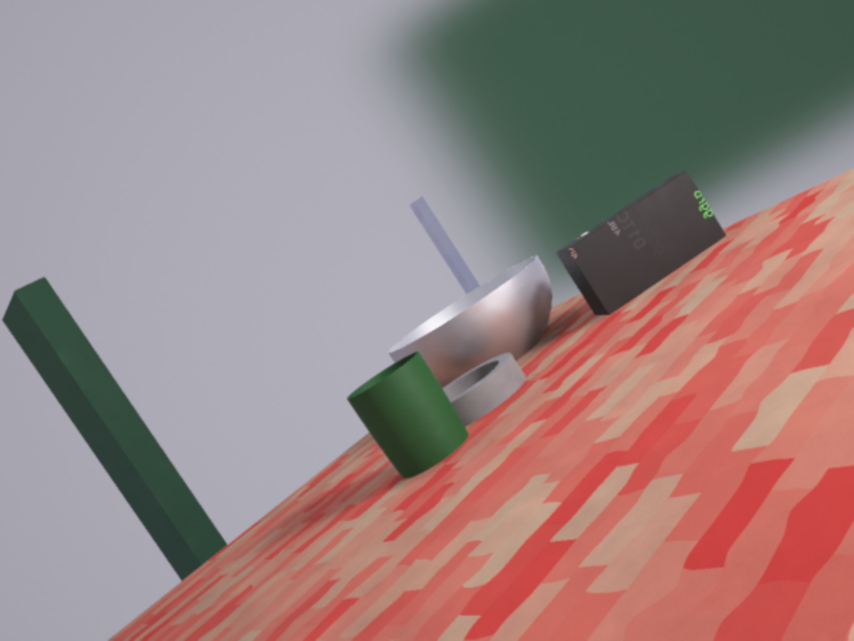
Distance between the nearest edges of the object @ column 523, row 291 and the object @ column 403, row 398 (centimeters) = 11.3
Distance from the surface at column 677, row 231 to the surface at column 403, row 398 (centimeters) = 32.2
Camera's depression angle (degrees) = 4
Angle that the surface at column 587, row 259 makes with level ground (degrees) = 90
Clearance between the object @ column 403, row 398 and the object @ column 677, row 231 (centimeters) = 18.6
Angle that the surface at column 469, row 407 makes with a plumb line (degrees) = 0
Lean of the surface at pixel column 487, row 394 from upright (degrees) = 0
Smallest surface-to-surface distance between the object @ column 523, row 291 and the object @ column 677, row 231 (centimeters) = 3.5
